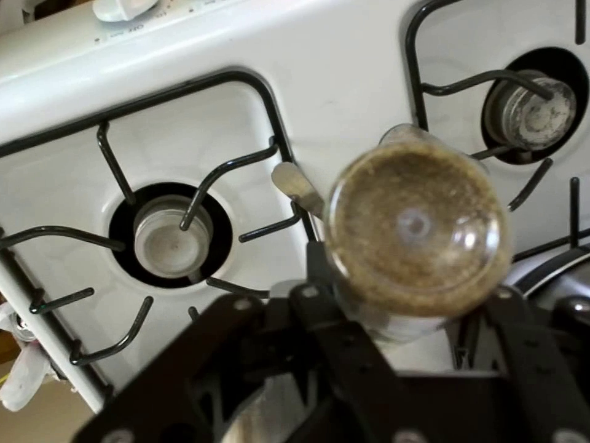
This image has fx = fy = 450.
As seen in the photo, which lies farther from the camera: the spice bottle @ (416, 224) or the flat metal utensil @ (294, 185)? Reply in plain English.
Given the spice bottle @ (416, 224) and the flat metal utensil @ (294, 185), the farther one from the lens is the flat metal utensil.
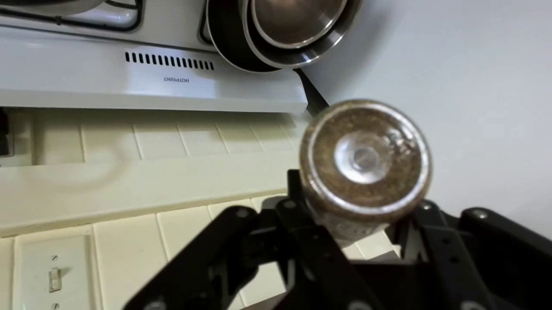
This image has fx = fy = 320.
As seen in the photo, which lies farther from the camera: the spice bottle @ (365, 159) or the surface at (363, 292)? Reply in plain English.
Given the spice bottle @ (365, 159) and the surface at (363, 292), the farther one from the lens is the spice bottle @ (365, 159).
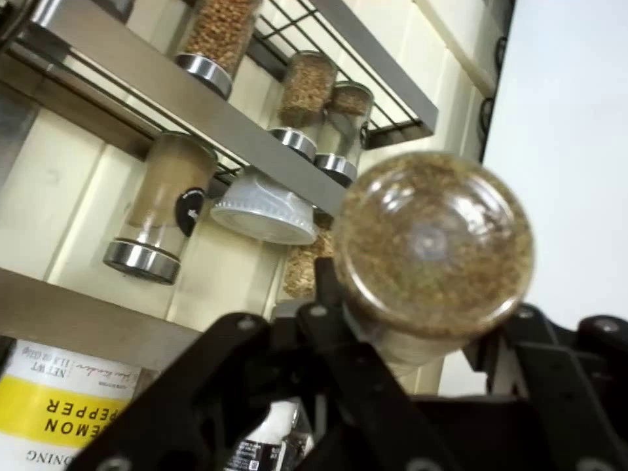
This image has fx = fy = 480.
As seen in the photo, which lies farther from the camera: the surface at (619, 192) or the plastic cup @ (265, 211)? Reply in plain English.
Given the surface at (619, 192) and the plastic cup @ (265, 211), the farther one from the lens is the surface at (619, 192).
